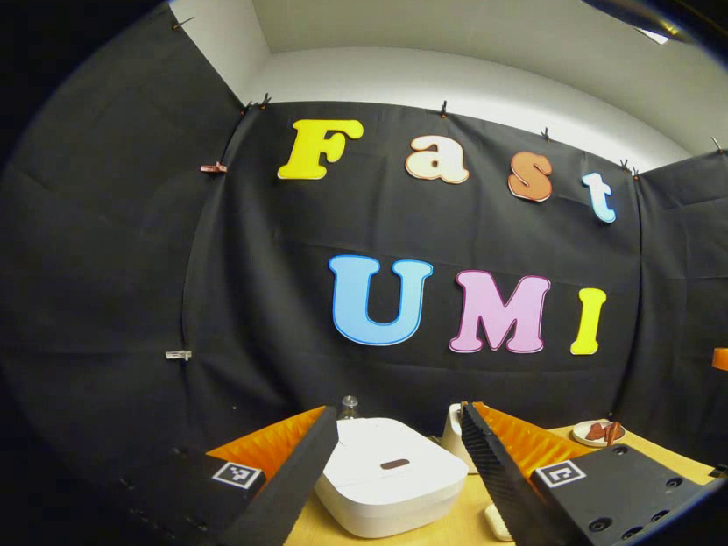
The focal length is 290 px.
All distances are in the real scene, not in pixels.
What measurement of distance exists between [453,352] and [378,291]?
33.4 centimetres

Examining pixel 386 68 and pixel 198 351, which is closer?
pixel 198 351

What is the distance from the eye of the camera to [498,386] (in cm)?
80.8

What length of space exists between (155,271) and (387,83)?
1.275 metres

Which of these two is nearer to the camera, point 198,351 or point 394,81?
point 198,351

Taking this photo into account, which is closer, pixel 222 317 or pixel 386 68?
pixel 222 317

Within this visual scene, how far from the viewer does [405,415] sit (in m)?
0.818

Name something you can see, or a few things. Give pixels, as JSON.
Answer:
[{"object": "dark oblong button", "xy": [393, 464]}]

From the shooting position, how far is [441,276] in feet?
2.879

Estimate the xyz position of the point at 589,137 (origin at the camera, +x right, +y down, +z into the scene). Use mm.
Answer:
(1154, -844, 953)

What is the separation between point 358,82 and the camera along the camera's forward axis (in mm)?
1040

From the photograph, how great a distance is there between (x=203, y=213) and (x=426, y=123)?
3.087 feet

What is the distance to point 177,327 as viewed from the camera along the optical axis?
30.34 inches

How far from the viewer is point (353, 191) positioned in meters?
0.933

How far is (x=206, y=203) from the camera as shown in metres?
0.888

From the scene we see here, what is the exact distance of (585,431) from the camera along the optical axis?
22.80 inches

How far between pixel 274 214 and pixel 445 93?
981 millimetres

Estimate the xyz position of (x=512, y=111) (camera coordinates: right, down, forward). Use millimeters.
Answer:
(676, -886, 987)
